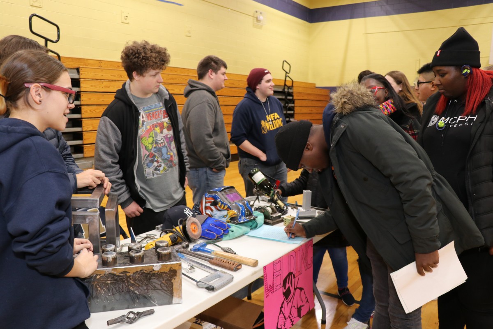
Can u tell how long the blue pen seen at (295, 221) is
[cm] Number only.
15
If you stretched a string from the welding helmet seen at (225, 207) straight to the hammer with wooden handle seen at (225, 255), how long would it be (cm)? Number only.
38
What's the distance between the blue pen seen at (295, 221) and the clamp tool seen at (210, 279) (cm)? Number only.
65
ok so the welding helmet seen at (225, 207) and the clamp tool seen at (210, 279), which one is further away from the camera in this shot
welding helmet
